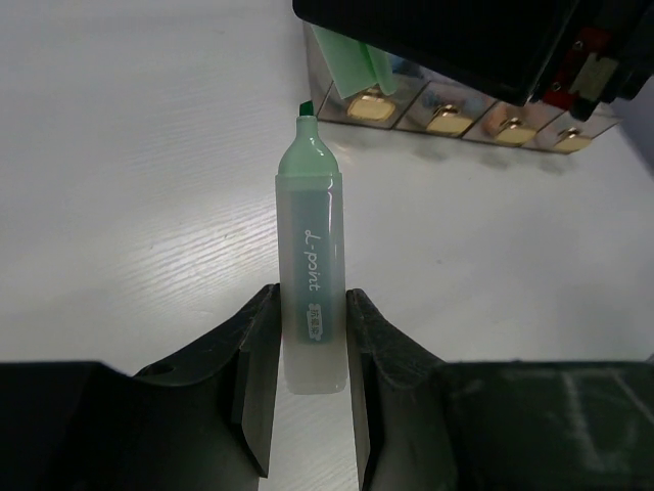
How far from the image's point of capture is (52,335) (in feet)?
0.76

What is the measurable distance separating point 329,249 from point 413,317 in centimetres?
19.7

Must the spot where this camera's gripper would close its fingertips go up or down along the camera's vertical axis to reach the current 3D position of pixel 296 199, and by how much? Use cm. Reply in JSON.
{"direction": "up", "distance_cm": 3.4}

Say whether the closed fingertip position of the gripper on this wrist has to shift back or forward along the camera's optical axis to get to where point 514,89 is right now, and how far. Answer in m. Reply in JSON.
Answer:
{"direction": "back", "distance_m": 0.051}

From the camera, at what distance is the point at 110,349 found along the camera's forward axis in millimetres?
240

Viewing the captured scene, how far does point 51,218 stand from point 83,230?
0.066ft

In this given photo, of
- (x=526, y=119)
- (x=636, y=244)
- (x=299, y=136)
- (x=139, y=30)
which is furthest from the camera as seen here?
(x=636, y=244)

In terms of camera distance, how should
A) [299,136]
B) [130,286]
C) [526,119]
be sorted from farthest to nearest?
1. [526,119]
2. [130,286]
3. [299,136]

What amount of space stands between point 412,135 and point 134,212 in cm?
26.0

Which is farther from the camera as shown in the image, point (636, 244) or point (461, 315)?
point (636, 244)

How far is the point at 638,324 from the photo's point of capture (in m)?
0.40

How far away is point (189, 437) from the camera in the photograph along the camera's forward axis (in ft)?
0.19

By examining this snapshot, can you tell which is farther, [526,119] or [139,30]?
[526,119]

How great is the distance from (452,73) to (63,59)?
31.2 centimetres

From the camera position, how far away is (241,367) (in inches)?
3.18

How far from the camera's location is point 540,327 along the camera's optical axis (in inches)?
14.15

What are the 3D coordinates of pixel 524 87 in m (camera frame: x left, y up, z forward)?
(-0.048, 0.040, 0.097)

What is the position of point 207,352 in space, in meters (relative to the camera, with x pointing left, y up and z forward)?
(0.026, -0.022, 0.086)

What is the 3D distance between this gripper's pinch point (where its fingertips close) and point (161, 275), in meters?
0.16

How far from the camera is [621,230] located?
45.0 cm

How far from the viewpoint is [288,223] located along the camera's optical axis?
141 mm

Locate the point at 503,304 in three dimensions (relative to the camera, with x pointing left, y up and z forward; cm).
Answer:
(-15.4, -4.7, 35.5)

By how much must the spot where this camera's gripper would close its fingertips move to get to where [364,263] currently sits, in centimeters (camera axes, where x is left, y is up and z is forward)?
(-3.3, 0.7, 17.1)

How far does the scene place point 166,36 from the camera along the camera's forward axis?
0.33 metres

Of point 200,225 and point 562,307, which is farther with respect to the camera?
point 562,307

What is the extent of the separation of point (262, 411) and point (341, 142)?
292 millimetres

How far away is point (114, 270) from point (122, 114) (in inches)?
4.81
